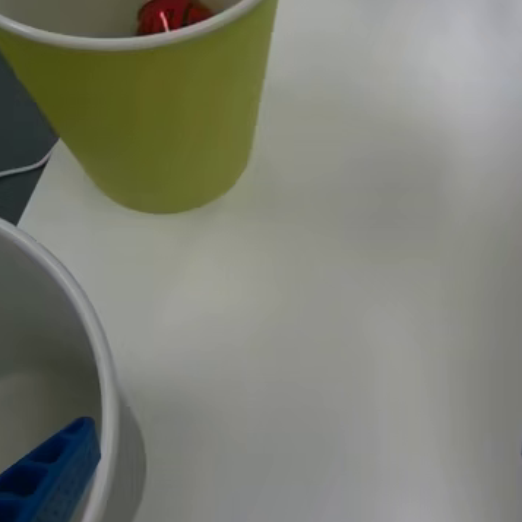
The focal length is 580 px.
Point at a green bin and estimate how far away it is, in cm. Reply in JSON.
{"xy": [171, 120], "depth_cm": 36.8}
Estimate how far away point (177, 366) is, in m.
0.458
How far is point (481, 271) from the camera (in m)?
0.525
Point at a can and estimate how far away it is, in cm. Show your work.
Location: (171, 15)
Endpoints: (138, 17), (203, 5)
Size in pixels = √((203 − 138)² + (17 − 5)²) = 66 px
Physical size ≈ 5.3 cm
Distance from the camera = focal length × physical size ÷ size in pixels = 580 × 5.3 ÷ 66 = 46.6 cm
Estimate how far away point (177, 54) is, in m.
0.306
